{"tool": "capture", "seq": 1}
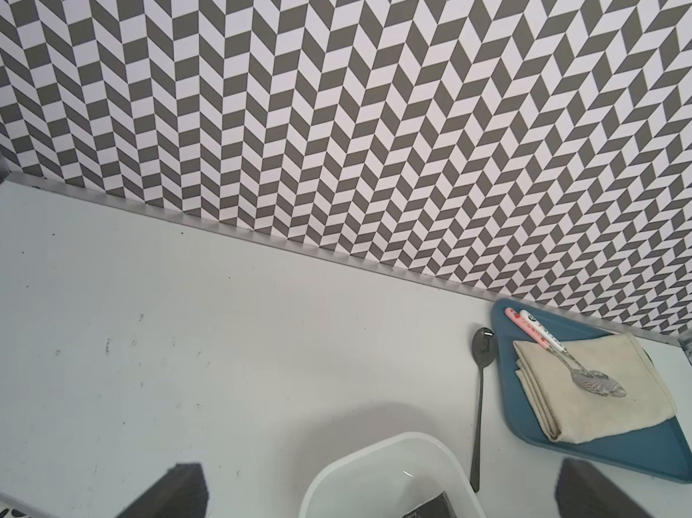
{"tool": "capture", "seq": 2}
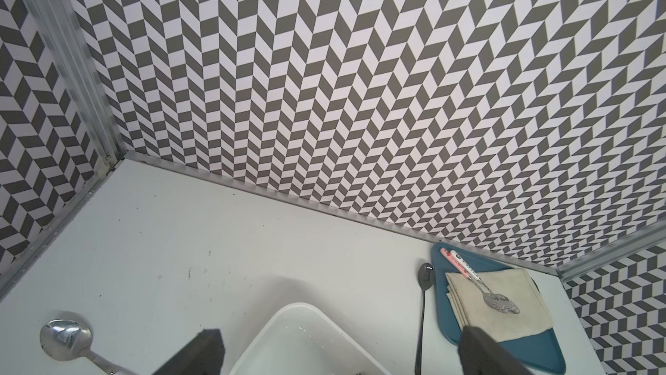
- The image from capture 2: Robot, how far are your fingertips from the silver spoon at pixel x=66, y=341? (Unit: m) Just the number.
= 0.423
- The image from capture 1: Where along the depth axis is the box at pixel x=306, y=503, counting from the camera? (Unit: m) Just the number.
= 0.313
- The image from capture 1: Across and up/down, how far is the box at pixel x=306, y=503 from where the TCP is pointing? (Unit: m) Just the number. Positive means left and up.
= (+0.043, -0.231)
